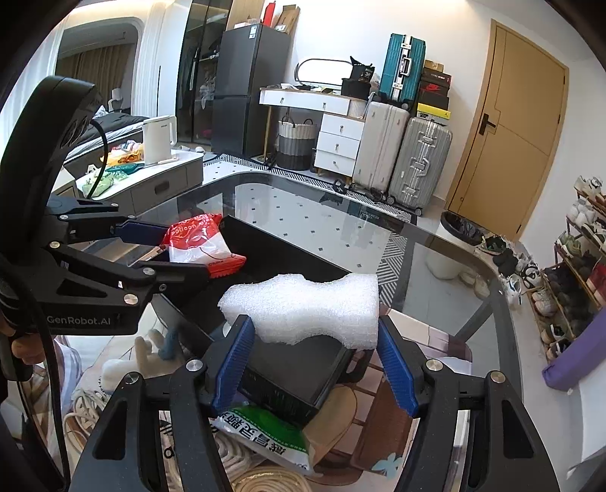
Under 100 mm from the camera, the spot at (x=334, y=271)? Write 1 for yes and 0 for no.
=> 0
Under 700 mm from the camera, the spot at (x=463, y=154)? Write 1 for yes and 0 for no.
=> 0
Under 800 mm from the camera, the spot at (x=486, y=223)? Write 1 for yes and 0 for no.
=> 0
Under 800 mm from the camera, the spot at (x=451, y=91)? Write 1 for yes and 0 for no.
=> 0
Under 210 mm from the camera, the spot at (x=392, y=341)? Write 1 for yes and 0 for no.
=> 1
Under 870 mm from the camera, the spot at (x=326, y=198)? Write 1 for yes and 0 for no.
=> 1
